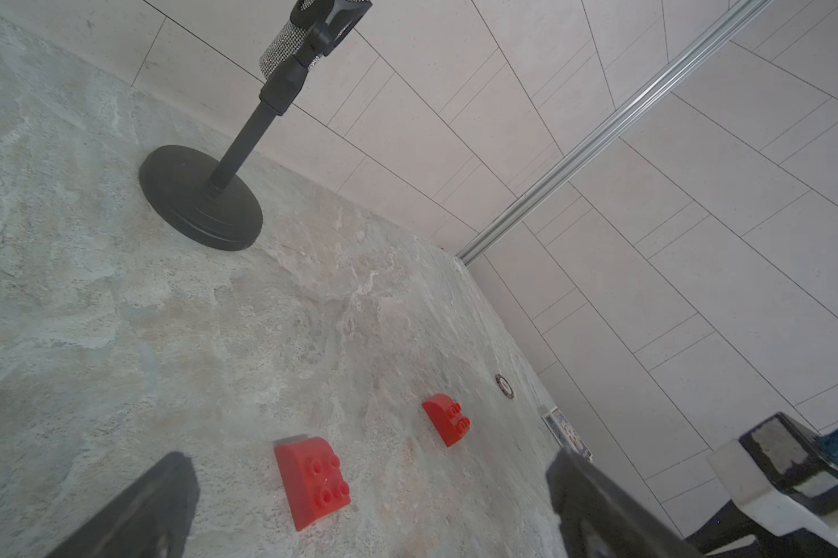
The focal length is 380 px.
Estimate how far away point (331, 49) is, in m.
0.290
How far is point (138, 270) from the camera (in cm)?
24.9
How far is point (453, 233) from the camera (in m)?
0.851
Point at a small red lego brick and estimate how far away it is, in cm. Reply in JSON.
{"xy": [317, 489], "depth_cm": 22.1}
